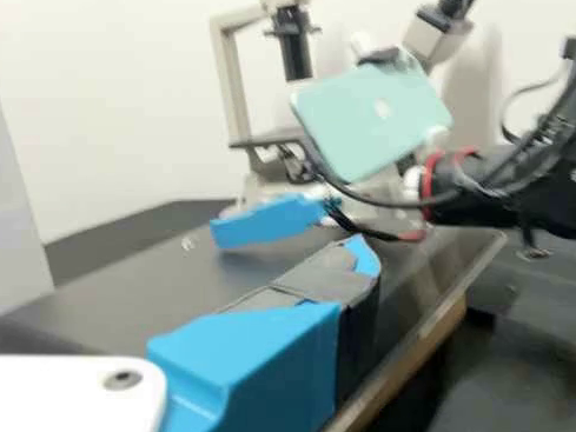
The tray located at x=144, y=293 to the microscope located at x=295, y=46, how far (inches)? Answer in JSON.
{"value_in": 19.6}

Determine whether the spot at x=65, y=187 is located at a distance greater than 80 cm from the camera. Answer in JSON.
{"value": true}

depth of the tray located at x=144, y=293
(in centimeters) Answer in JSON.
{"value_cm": 38.4}

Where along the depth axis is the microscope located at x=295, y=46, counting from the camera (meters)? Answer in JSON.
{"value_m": 0.760}

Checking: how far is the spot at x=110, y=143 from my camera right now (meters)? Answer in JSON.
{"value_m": 1.228}

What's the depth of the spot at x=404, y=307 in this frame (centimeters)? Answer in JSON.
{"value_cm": 34.5}

